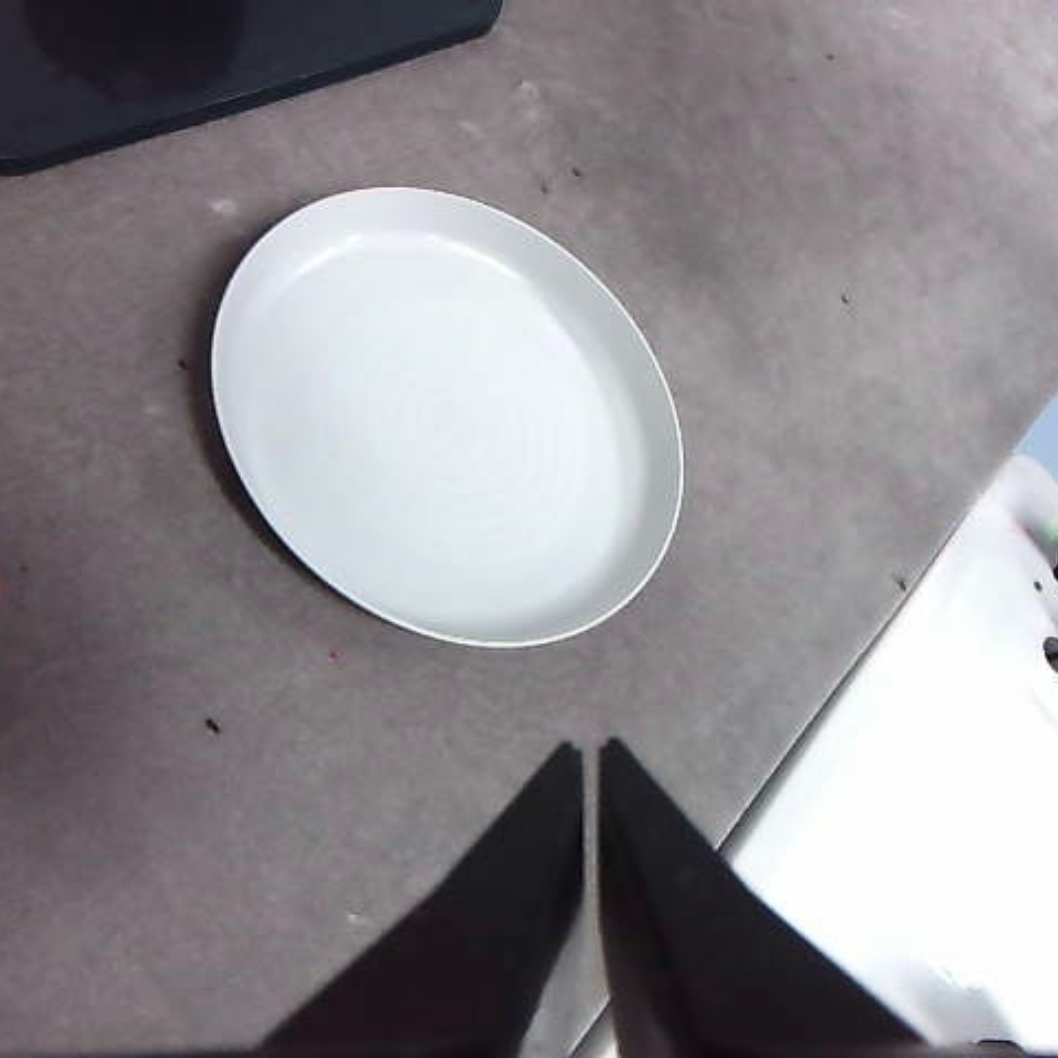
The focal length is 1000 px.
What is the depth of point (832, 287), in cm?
54.2
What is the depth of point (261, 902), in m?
0.294
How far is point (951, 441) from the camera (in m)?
0.546
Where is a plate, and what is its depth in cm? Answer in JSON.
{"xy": [309, 265], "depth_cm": 37.1}
